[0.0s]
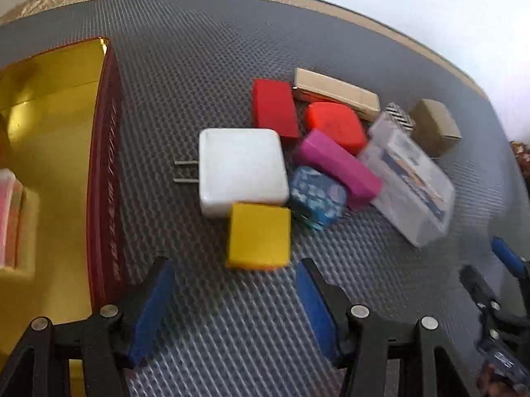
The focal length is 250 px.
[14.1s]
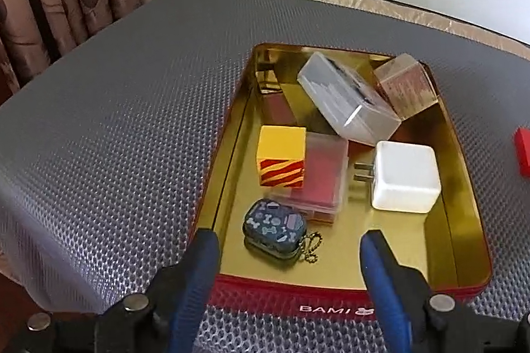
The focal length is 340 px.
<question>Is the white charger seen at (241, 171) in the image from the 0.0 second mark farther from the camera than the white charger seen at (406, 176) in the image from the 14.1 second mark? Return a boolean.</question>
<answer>False</answer>
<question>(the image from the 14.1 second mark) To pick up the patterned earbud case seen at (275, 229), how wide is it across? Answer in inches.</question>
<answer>1.8</answer>
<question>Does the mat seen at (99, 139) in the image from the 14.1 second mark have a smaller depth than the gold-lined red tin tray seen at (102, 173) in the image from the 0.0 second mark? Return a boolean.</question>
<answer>False</answer>
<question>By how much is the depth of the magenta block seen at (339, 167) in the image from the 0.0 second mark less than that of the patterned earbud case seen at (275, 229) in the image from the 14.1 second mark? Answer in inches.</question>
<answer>2.8</answer>
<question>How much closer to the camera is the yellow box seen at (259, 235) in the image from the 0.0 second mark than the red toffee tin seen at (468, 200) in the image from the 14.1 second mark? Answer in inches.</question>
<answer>3.7</answer>
